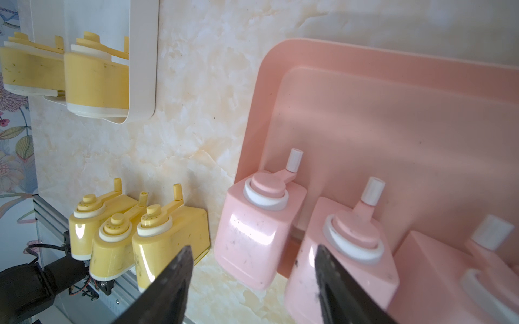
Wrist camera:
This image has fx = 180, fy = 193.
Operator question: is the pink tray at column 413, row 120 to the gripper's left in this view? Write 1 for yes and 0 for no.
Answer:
0
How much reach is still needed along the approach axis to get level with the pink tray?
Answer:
3.0 inches
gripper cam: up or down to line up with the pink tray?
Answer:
up
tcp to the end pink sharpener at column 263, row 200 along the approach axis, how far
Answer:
1.5 inches
